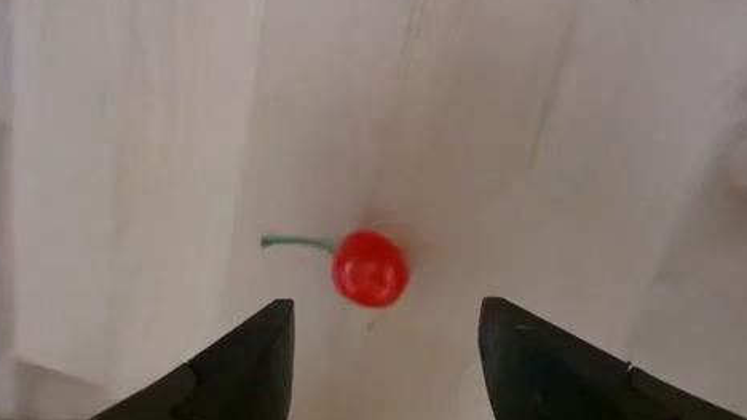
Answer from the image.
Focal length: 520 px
**Is the gap between the fingertips and the small red cherry at [367, 269] smaller than 8 centimetres? True or false?**
True

